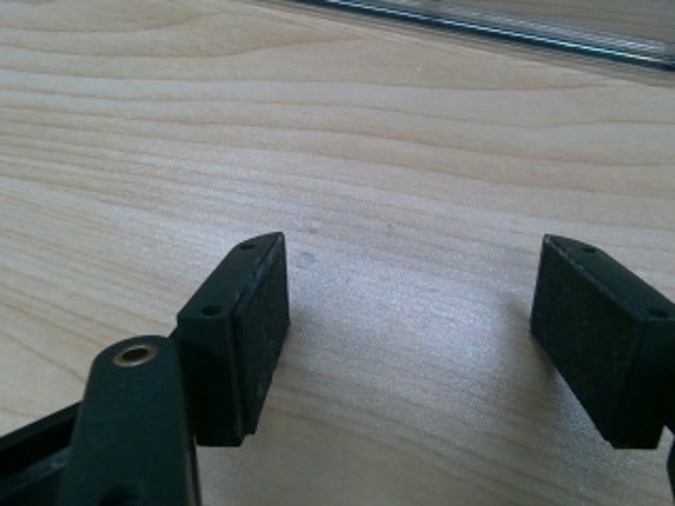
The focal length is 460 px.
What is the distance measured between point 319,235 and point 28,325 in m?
0.070

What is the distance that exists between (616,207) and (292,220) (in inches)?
3.40

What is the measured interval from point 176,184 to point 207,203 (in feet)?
0.038

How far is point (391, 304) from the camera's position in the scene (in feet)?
0.353

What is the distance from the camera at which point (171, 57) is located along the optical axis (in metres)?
0.156

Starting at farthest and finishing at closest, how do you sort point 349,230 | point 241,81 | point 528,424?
point 241,81 → point 349,230 → point 528,424

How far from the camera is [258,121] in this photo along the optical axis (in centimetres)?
13.9

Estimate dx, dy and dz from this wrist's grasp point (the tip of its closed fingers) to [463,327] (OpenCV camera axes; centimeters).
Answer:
(1.1, 1.1, -0.8)

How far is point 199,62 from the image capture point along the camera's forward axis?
0.154m

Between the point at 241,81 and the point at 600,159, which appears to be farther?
the point at 241,81

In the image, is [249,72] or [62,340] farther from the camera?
[249,72]

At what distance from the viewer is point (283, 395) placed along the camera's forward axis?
0.325 feet

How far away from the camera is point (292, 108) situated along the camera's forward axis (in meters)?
0.141

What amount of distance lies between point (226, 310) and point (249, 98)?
9.9cm

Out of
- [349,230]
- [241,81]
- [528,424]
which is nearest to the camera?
[528,424]

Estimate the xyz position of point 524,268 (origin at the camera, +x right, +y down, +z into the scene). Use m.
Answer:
(0.046, 0.004, 0.109)

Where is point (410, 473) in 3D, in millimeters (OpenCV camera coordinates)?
(15, 44, 90)

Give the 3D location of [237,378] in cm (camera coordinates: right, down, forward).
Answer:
(-1.4, 1.7, 6.5)

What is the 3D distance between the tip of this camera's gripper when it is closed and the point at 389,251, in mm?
9

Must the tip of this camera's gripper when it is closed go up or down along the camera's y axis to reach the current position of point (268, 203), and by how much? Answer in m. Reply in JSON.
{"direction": "up", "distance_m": 0.020}

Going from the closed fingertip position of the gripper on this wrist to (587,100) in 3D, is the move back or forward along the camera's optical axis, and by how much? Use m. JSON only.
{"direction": "forward", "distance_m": 0.024}

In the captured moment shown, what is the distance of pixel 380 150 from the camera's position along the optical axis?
0.428 feet

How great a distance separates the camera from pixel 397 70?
0.147 metres

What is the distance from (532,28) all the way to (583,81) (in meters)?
0.028

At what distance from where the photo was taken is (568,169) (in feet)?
0.404

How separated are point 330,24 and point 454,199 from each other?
0.273ft
